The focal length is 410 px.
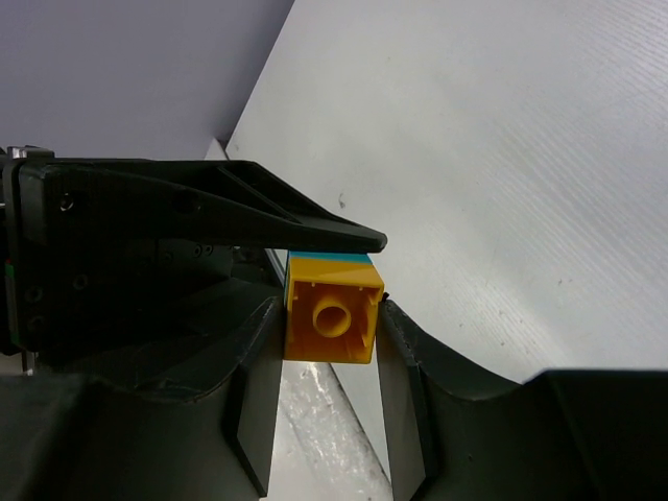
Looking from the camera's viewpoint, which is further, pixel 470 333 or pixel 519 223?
pixel 470 333

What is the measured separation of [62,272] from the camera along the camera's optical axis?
132 mm

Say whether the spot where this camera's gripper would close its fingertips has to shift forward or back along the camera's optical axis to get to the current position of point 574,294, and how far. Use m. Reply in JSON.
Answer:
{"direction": "forward", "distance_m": 0.146}

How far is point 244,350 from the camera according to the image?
0.094 meters

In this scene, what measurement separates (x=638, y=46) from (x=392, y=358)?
11.88 inches

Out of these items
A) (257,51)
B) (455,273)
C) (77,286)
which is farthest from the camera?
(257,51)

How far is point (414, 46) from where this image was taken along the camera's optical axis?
0.407m

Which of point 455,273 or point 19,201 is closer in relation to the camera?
point 19,201

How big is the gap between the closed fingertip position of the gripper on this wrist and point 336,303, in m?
0.014

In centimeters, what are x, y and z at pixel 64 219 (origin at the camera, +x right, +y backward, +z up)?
(-7.7, -11.8, 0.8)

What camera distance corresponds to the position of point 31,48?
0.510m

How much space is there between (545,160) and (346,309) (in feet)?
0.832

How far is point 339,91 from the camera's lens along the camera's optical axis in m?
0.488

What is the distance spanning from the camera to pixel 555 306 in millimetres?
304

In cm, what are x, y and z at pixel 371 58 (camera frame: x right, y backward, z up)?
(4.5, -45.1, 20.9)

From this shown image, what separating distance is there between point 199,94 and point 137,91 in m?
0.093

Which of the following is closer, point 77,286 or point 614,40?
point 77,286

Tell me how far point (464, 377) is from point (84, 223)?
0.372 feet

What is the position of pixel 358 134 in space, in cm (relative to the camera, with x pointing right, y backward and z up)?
(3.2, -46.2, 12.9)

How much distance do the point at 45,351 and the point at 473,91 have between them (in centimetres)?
35.8

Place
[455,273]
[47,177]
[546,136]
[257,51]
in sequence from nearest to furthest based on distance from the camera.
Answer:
[47,177], [546,136], [455,273], [257,51]

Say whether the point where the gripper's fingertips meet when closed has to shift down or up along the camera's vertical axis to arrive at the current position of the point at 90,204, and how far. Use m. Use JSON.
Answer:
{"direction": "up", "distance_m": 0.034}

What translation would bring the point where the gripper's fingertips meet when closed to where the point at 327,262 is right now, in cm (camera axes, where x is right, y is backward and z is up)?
(-0.1, -0.2, 1.6)

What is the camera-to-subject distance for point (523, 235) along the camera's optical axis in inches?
12.74

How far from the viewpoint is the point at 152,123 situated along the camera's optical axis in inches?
25.93

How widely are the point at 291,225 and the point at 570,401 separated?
0.129 m

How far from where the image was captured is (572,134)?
0.981 feet
